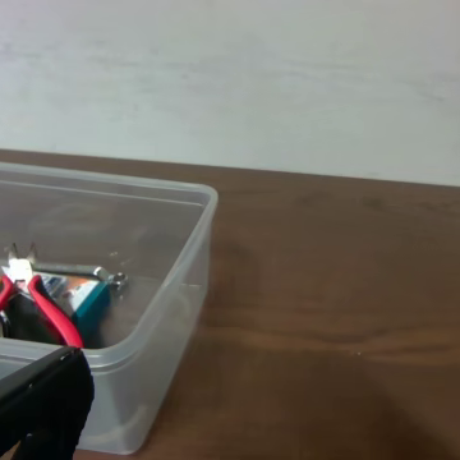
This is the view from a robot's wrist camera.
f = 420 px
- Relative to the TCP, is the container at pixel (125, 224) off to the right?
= no
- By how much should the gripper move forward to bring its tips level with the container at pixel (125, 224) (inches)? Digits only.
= 9.9
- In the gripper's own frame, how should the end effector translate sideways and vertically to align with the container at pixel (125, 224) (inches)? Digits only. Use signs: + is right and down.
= (-5.2, 2.9)
